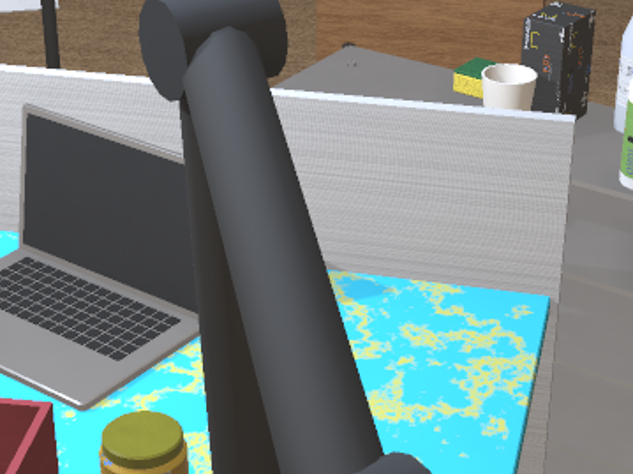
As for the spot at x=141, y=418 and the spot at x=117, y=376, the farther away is the spot at x=117, y=376.
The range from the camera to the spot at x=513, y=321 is 1.81 meters.
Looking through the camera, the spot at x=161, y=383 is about 1.69 meters away.
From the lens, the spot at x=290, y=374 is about 0.87 meters away.
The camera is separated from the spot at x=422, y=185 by 1.84 meters.
